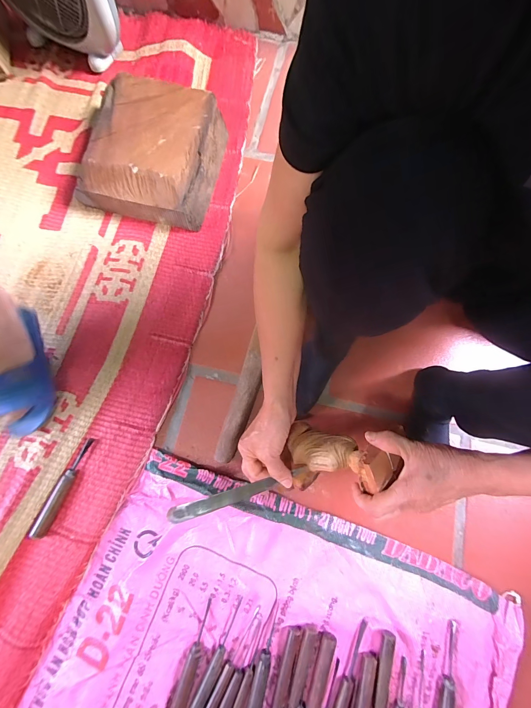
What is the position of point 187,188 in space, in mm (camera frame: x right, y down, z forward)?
(-153, -324, 583)

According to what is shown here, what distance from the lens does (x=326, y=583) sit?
0.472m

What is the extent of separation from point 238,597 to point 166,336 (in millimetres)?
451

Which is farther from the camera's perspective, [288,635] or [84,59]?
[84,59]

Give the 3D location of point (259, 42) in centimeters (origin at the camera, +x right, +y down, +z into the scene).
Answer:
(-1.5, -78.6, 75.3)

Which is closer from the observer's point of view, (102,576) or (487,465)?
(487,465)

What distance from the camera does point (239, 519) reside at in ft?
1.595

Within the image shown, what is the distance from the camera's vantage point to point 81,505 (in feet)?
1.631

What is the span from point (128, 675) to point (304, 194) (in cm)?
66.7

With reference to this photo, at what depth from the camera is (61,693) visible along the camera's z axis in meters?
0.425

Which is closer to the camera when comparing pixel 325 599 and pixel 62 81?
pixel 325 599

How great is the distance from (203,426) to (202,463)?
65 millimetres

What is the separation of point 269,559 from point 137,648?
0.747 feet

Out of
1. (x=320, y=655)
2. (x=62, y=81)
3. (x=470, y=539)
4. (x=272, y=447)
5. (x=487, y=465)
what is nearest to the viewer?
(x=487, y=465)

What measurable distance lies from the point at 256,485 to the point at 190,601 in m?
0.237

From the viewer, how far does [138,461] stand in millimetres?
516

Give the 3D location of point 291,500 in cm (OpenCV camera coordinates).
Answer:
(4.3, 24.6, 50.1)

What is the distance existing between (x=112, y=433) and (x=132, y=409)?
0.172 feet

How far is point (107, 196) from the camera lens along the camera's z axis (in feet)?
1.959

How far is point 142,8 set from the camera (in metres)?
0.754

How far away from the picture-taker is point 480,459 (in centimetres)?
31.2

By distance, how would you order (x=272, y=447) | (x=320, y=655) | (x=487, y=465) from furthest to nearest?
(x=320, y=655)
(x=272, y=447)
(x=487, y=465)

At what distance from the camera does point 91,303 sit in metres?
0.600
